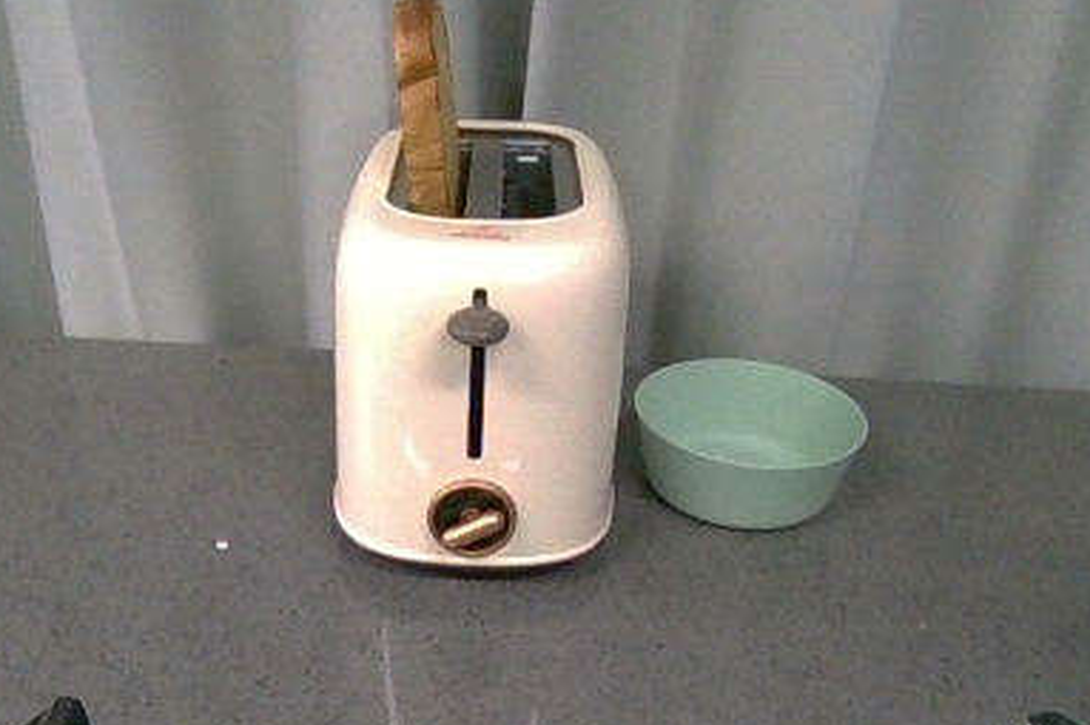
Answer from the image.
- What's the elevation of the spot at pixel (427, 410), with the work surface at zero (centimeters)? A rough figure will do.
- approximately 10 cm
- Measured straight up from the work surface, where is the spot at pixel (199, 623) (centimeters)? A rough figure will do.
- approximately 0 cm
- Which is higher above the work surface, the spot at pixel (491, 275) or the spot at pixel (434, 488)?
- the spot at pixel (491, 275)
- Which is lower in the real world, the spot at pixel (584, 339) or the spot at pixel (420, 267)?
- the spot at pixel (584, 339)
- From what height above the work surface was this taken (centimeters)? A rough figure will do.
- approximately 31 cm
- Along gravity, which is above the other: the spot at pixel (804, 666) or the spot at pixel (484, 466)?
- the spot at pixel (484, 466)
